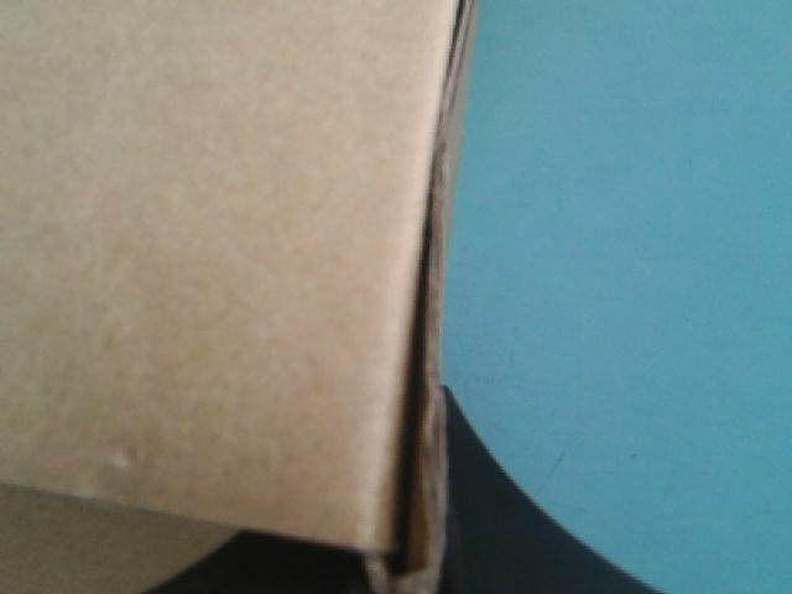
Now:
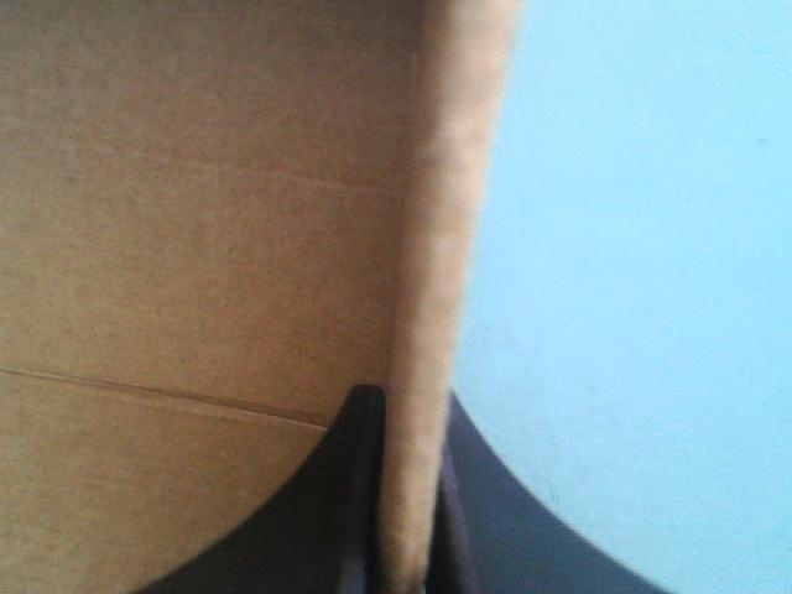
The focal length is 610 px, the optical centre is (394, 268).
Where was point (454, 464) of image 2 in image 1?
on the gripper
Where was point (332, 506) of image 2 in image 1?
on the gripper
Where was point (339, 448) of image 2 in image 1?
on the gripper
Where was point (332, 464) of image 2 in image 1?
on the gripper
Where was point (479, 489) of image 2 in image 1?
on the gripper
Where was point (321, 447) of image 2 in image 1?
on the gripper
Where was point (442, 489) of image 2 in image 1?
on the gripper
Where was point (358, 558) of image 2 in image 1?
on the gripper
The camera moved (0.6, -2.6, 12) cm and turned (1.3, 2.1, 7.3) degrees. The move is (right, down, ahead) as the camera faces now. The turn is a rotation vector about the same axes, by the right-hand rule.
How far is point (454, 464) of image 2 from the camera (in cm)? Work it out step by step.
In image 1: it moves with the camera, so can't triangulate
Depth ≈ 8.8 cm
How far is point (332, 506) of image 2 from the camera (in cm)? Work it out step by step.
In image 1: it moves with the camera, so can't triangulate
Depth ≈ 7.7 cm
